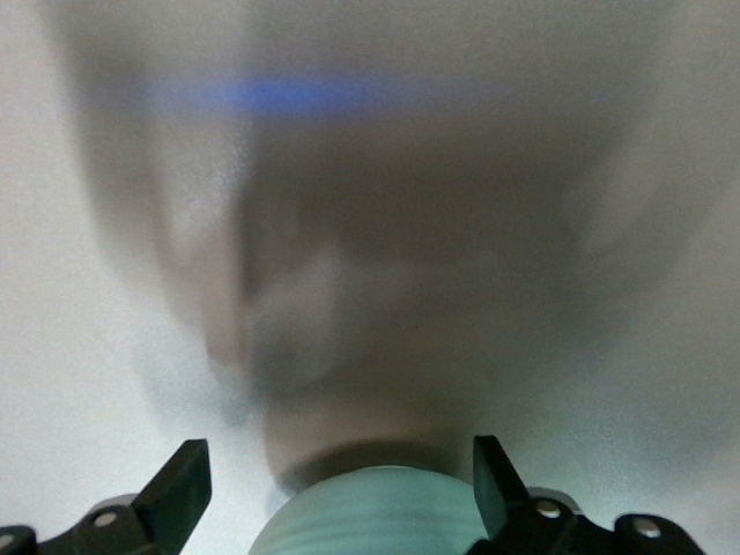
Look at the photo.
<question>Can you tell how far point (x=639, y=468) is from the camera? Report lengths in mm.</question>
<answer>201 mm</answer>
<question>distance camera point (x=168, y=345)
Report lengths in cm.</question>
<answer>14 cm</answer>
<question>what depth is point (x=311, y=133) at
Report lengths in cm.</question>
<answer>10 cm</answer>
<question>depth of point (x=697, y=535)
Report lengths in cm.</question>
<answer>25 cm</answer>
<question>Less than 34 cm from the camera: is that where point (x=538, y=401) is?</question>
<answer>yes</answer>
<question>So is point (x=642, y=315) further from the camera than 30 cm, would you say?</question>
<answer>no</answer>
